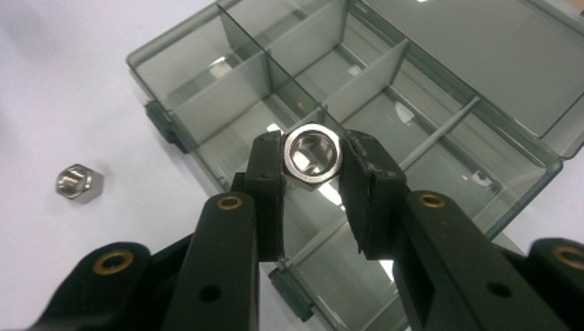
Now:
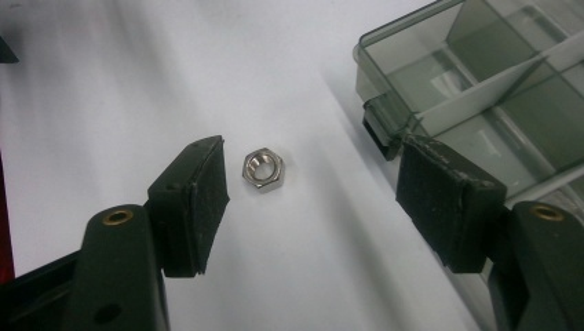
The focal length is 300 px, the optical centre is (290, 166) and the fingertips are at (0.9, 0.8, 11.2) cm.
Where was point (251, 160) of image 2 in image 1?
[63, 177]
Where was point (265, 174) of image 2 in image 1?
[80, 186]
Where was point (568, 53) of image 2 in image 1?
[292, 49]
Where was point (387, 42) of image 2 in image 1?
[162, 57]
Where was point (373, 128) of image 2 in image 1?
[160, 129]
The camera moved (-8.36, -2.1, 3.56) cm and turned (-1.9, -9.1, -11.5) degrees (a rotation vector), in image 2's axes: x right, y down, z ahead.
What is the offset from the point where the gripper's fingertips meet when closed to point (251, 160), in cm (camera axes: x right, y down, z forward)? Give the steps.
Match in image 1: (63, 177)
Lens distortion: small
With the camera's turn undone = (63, 177) rotated by (1.9, 9.1, 11.5) degrees = (133, 130)
Disparity in x = 133 - 251 = -118 px
Pixels from centre = 133 - 290 = -157 px
Depth = (focal length * move right - pixels from centre * move ahead) / disparity = (300 * (-8.36) - (-157) * 3.56) / (-118) = (-2508 - (-558.92)) / (-118) = -1949.08 / (-118) = 16.5 cm
Right of the camera = (x - centre x) * depth / focal length = (251 - 290) * 16.5 / 300 = -2.1 cm
Down from the camera = (y - centre y) * depth / focal length = (160 - 166) * 16.5 / 300 = -0.3 cm
From the fingertips = (right, down, depth) - fingertips = (-2.1, -0.3, 16.5) - (0.9, 0.8, 11.2) = (-3.0, -1.1, 5.3) cm
Between the fingers? no
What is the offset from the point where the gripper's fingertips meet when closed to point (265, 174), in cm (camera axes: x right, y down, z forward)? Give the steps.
Match in image 1: (80, 186)
Lens distortion: small
With the camera's turn undone = (80, 186) rotated by (1.9, 9.1, 11.5) degrees = (145, 141)
Disparity in x = 145 - 265 = -120 px
Pixels from centre = 145 - 290 = -145 px
Depth = (focal length * move right - pixels from centre * move ahead) / disparity = (300 * (-8.36) - (-145) * 3.56) / (-120) = (-2508 - (-516.2)) / (-120) = -1991.8 / (-120) = 16.6 cm
Right of the camera = (x - centre x) * depth / focal length = (265 - 290) * 16.6 / 300 = -1.4 cm
Down from the camera = (y - centre y) * depth / focal length = (174 - 166) * 16.6 / 300 = 0.4 cm
From the fingertips = (right, down, depth) - fingertips = (-1.4, 0.4, 16.6) - (0.9, 0.8, 11.2) = (-2.3, -0.4, 5.4) cm
Between the fingers? no
